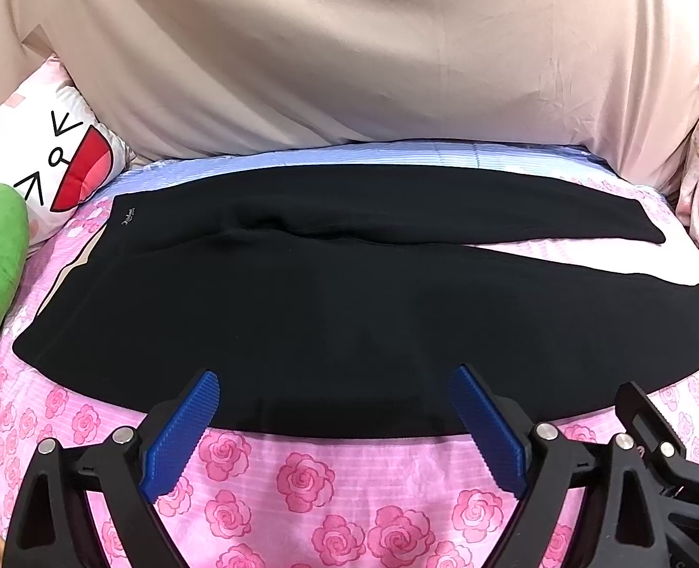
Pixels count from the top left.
Prompt: please estimate depth for the rose-print bedspread at x=315, y=508
Response: 15.0 cm

Prompt: Which of these is closer to the viewer: pixel x=241, y=99 or the black pants at x=336, y=306?
Response: the black pants at x=336, y=306

Prompt: Pixel x=202, y=155 or pixel x=156, y=264: which one is nearer the camera?
Response: pixel x=156, y=264

Prompt: The black pants at x=336, y=306 from the rose-print bedspread at x=315, y=508, distance?
Response: 15.8 cm

Prompt: pixel x=153, y=219 further than 70 cm from cam
Response: no

Prompt: what is distance of pixel x=102, y=266 to the camera
Response: 30.5 cm

Prompt: Depth estimate for pixel x=536, y=148, please.
Response: 56.9 cm

Prompt: Tell me the distance from the viewpoint to pixel x=234, y=480.
Response: 16.0 cm

